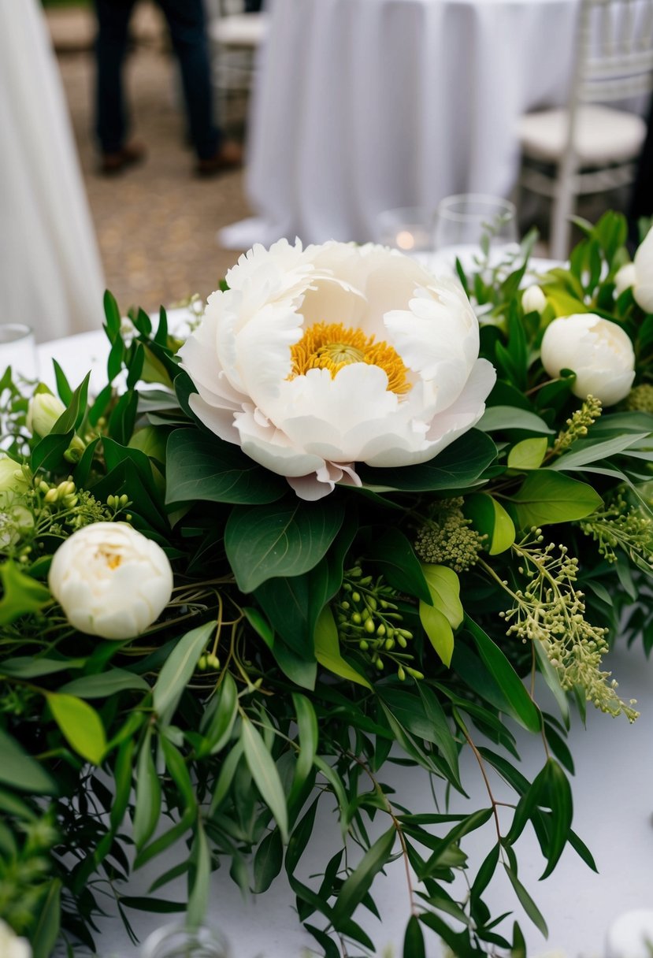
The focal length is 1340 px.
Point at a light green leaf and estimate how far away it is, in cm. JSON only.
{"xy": [265, 775], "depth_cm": 57.7}
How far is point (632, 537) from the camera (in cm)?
67.7
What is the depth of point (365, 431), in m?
0.610
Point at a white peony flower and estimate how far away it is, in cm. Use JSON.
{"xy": [335, 363], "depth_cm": 67.1}
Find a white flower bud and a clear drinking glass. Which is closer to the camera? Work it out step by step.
White flower bud: at (110, 580), depth ≈ 57.1 cm
Clear drinking glass: at (474, 222), depth ≈ 119.0 cm
Compare the depths: 57.1 < 119.0
Answer: white flower bud
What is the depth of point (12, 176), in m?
1.777
